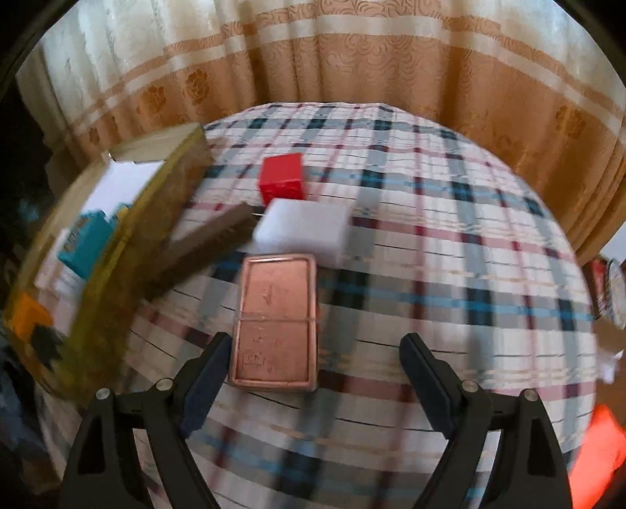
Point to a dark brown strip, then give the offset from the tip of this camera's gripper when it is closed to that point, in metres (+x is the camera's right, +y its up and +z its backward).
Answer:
(211, 239), offset (-0.066, 0.056, -0.011)

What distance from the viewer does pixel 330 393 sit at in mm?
108

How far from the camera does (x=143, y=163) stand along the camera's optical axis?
0.242 m

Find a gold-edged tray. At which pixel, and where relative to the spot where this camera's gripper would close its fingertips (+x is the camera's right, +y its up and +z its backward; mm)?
(164, 204), offset (-128, 92, -40)

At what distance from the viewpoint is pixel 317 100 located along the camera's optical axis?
33.5 cm

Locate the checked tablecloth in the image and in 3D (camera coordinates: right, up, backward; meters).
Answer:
(449, 274), at (0.084, -0.003, -0.135)

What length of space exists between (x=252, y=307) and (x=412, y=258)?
10.1 cm

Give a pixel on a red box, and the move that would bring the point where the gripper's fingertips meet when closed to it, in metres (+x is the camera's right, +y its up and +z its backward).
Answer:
(282,177), offset (-0.024, 0.100, -0.027)

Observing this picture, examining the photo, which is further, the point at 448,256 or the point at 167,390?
the point at 448,256

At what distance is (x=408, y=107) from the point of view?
0.913 feet

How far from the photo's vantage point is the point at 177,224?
0.189 meters

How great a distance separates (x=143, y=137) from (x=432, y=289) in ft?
1.197

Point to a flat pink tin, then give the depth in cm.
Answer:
(273, 320), 11.1 cm

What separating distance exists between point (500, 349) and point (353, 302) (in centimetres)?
9.3

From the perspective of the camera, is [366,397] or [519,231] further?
[519,231]

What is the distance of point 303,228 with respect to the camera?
13.8 centimetres

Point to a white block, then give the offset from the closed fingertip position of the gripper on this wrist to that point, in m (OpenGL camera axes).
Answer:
[303, 227], offset (-0.008, 0.061, -0.009)

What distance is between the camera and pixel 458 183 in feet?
0.579

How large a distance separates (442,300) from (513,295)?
5.5cm

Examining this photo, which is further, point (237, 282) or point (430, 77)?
point (430, 77)

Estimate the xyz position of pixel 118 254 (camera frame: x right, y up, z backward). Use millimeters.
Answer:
(-134, 10, -123)

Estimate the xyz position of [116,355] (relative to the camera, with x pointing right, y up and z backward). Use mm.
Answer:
(-141, -60, -119)

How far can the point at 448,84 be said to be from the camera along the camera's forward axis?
0.839ft
